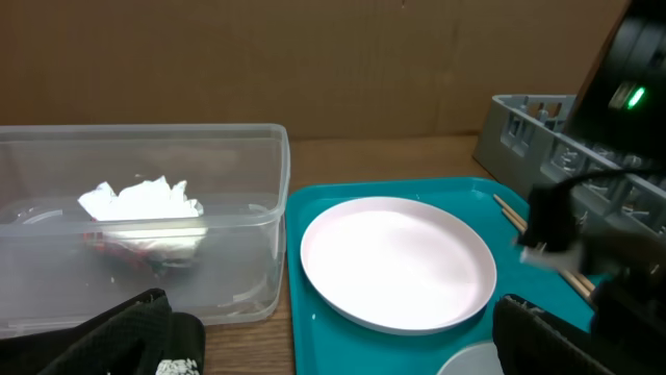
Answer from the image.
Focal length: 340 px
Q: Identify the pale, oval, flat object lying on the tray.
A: A plate
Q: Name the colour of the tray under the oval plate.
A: The tray is teal.
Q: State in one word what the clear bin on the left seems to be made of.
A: Plastic
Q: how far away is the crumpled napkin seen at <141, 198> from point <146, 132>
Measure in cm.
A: 8.2
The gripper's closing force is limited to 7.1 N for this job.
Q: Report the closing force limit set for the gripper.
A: The gripper's closing force limit is 7.1 N.
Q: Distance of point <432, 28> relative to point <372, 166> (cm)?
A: 24.9
